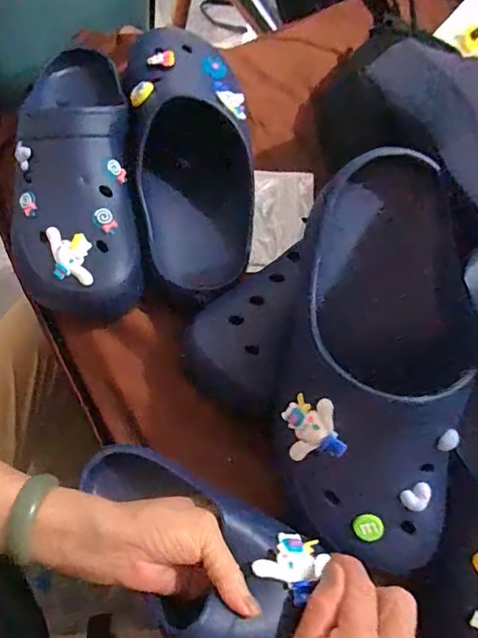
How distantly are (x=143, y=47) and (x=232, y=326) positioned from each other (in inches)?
12.44

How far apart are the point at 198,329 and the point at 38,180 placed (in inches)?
7.72

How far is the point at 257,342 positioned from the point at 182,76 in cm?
27.2

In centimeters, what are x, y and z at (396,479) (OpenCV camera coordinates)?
(9.7, 11.1, 37.7)

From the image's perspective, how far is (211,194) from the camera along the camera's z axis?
505 millimetres

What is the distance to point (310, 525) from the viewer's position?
1.255 ft

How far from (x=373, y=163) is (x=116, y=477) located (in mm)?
300

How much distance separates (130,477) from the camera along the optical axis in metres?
0.41

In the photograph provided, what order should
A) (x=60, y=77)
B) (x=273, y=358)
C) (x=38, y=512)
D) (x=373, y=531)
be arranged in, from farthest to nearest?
(x=60, y=77), (x=273, y=358), (x=373, y=531), (x=38, y=512)

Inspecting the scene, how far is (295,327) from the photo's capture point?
40.9 cm

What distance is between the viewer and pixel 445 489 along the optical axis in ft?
1.25

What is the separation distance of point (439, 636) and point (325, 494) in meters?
0.12

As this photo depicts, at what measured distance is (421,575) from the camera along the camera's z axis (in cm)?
39.3

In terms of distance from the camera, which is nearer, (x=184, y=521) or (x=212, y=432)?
(x=184, y=521)

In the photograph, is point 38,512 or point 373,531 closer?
point 38,512

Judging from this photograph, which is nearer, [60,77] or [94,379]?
[94,379]

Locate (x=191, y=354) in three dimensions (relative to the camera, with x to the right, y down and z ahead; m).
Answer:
(-0.046, 0.032, 0.425)

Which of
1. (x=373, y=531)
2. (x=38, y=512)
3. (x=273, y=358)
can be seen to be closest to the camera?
(x=38, y=512)

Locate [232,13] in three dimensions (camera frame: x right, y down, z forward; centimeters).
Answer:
(-5.6, -89.9, 161.3)

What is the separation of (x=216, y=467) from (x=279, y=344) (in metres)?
0.11

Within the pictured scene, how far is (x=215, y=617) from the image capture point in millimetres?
312

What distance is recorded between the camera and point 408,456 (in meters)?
0.38

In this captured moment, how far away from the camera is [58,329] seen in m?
0.44
